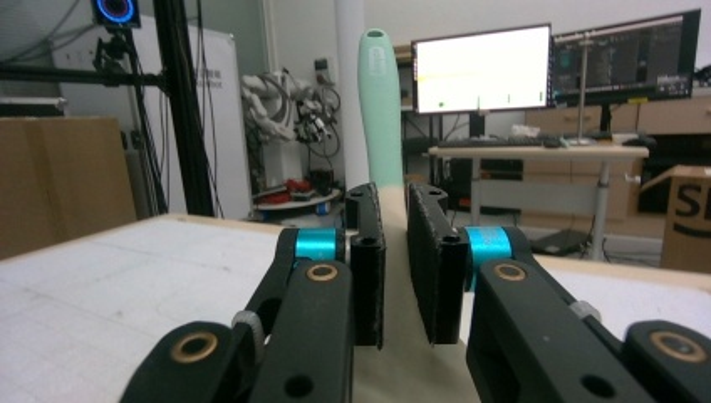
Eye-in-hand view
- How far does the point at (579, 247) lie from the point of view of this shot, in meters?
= 1.907
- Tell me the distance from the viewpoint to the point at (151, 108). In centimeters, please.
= 179.1
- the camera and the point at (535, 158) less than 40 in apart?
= no
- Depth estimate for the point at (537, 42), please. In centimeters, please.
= 156.3
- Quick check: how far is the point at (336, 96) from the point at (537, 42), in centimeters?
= 214.5
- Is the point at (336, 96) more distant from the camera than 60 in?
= yes
